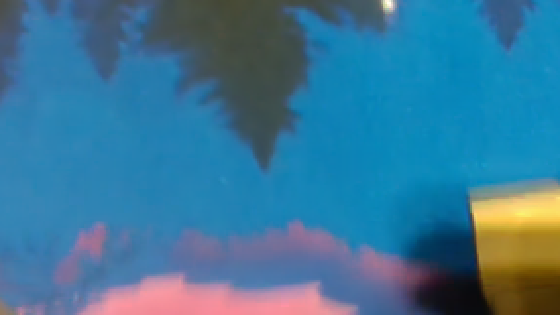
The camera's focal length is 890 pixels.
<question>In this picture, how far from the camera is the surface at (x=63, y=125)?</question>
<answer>30.7 centimeters, roughly.</answer>
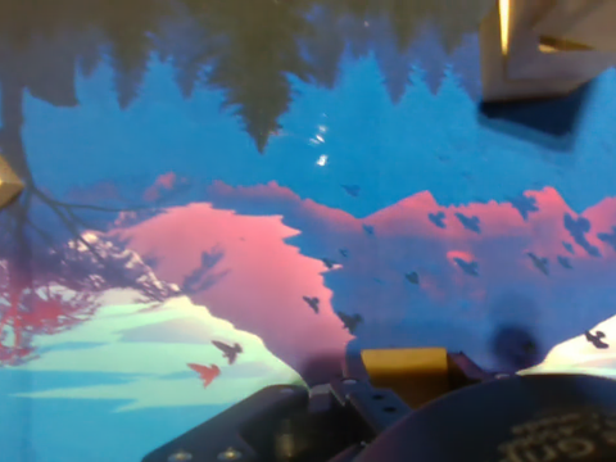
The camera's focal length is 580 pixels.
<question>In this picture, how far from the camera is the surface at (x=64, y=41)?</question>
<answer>36.8 centimeters, roughly.</answer>
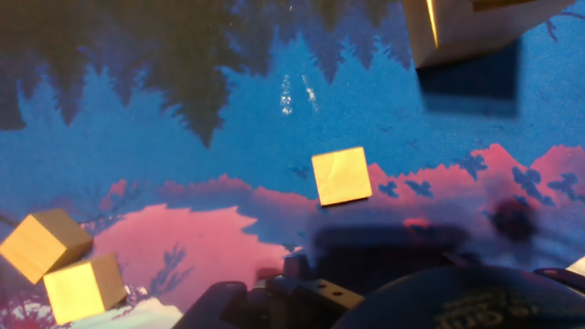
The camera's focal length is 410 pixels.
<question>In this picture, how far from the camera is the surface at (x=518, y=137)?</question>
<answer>25.9 centimeters, roughly.</answer>
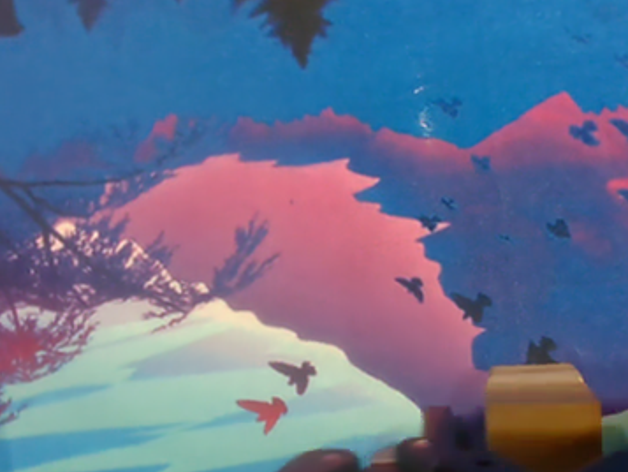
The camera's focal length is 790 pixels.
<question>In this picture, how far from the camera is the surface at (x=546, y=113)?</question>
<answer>31.4 centimeters, roughly.</answer>
